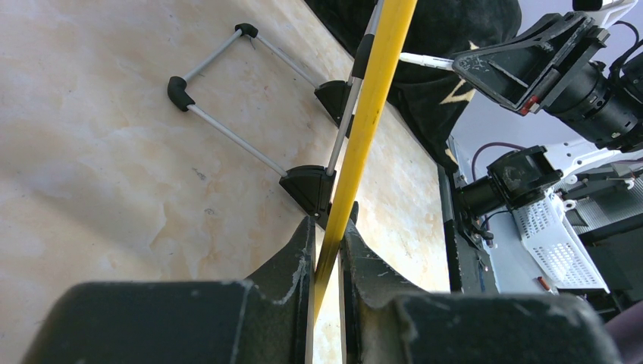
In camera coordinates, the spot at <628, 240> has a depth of 4.09 metres.
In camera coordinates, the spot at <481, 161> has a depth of 0.88 metres.
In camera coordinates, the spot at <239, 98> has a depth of 0.27 metres.
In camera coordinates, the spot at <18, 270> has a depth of 0.12 metres.
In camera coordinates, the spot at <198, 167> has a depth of 0.21 metres.
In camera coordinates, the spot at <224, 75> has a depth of 0.27 metres.
